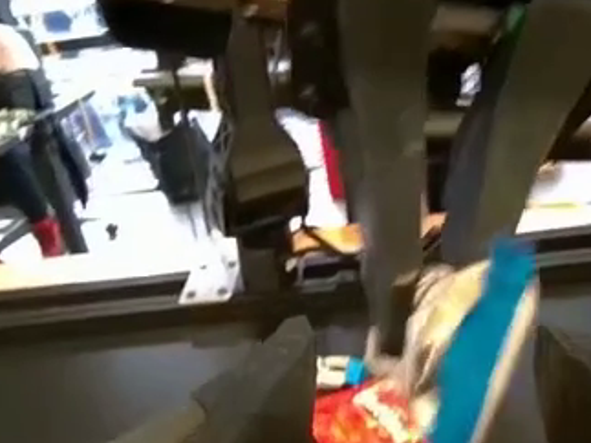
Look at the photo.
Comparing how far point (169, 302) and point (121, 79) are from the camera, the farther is point (121, 79).
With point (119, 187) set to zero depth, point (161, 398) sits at -2.81 metres.
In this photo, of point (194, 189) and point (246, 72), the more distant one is point (194, 189).
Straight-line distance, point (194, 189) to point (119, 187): 0.51 metres.
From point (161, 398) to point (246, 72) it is 0.27 metres.
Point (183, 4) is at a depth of 0.15 metres.
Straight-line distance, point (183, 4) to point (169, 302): 0.45 metres.
